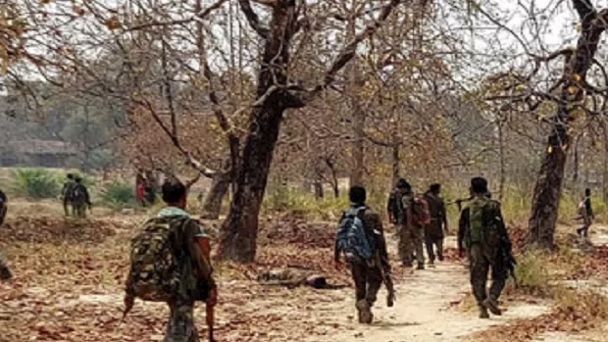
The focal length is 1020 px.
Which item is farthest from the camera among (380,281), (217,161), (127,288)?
(217,161)

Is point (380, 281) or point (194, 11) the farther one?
point (380, 281)

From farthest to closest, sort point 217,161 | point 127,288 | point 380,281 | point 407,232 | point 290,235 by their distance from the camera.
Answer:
point 217,161
point 290,235
point 407,232
point 380,281
point 127,288

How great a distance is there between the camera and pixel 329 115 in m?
26.9

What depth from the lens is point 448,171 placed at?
143 ft

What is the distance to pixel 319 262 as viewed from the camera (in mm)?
22261

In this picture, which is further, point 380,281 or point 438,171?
point 438,171

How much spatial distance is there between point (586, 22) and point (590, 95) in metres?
2.80

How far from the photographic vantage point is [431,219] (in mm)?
21810

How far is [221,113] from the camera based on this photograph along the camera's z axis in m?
20.2

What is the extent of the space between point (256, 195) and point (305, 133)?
27.8ft

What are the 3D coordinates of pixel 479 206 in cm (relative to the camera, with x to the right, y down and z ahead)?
(229, 46, 1320)

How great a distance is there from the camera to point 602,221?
40342 mm

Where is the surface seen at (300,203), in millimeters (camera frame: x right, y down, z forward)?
(-109, 1192, 37688)

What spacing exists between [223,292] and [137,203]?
30.4 meters

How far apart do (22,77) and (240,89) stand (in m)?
12.9

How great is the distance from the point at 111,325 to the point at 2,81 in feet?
11.9

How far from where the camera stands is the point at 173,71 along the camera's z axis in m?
20.7

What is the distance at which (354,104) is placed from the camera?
71.3 feet

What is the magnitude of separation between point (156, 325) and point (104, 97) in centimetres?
287

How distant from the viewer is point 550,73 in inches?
844

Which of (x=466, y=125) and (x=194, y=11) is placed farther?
(x=466, y=125)

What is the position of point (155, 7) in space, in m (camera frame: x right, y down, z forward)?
(-1.29, -1.44, 9.21)
